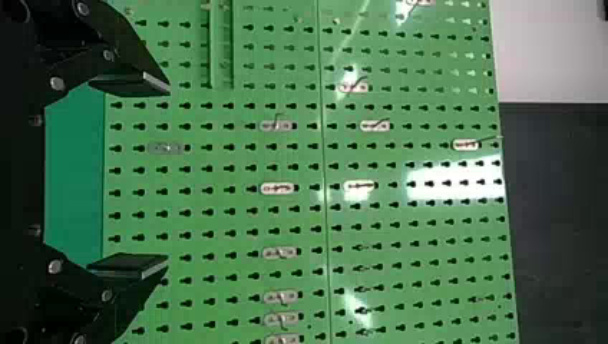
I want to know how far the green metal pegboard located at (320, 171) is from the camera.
Roughly 835 mm.
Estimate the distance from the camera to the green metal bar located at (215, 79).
Roughly 817 mm.
